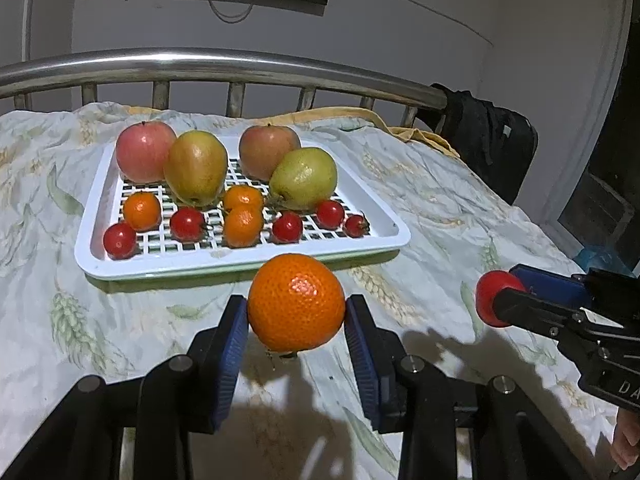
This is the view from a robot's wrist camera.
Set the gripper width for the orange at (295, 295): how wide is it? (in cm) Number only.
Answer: 3.6
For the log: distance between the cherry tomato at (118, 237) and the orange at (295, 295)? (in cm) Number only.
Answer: 18.6
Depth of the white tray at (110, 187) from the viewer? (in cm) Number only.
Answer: 29.8
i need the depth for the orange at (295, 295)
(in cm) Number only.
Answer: 10.8
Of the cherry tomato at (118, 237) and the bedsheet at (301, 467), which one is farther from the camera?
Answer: cherry tomato
